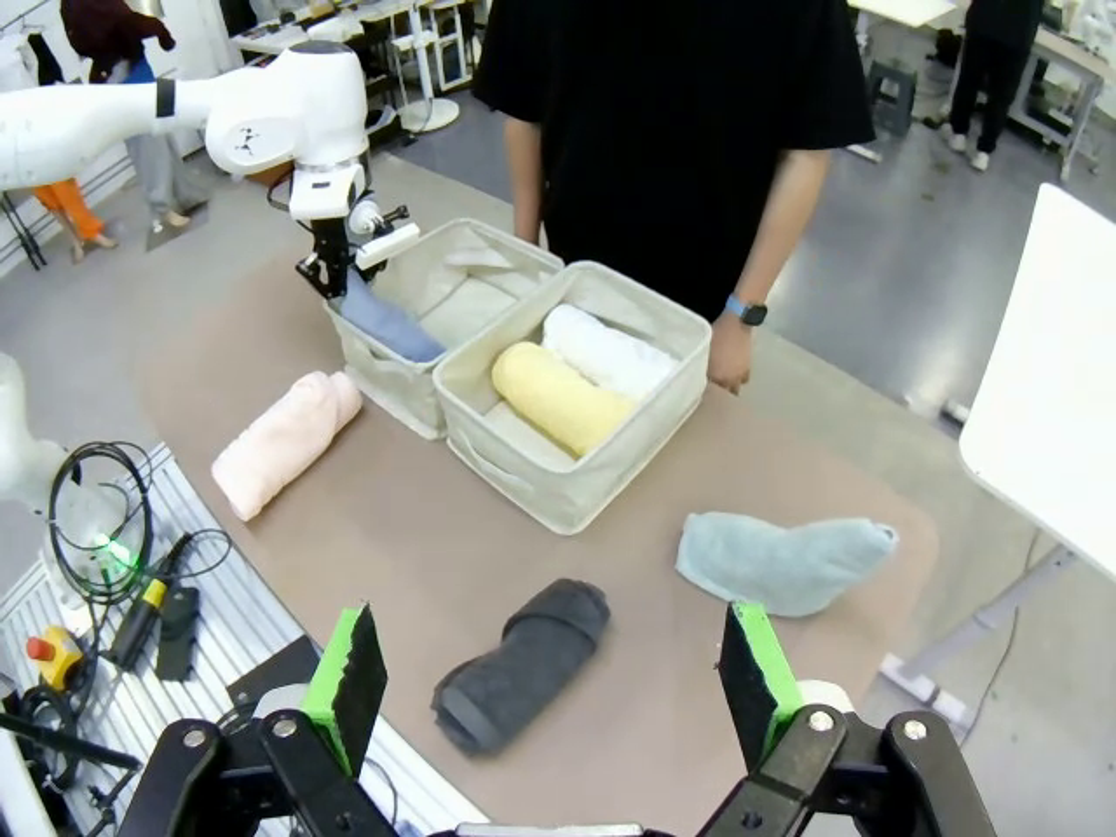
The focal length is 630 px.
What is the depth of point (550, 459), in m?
0.787
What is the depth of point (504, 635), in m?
0.613
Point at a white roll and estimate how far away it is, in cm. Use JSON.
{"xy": [614, 358], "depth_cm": 77.2}
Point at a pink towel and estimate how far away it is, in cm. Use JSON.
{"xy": [292, 435], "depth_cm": 75.8}
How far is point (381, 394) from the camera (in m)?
0.843
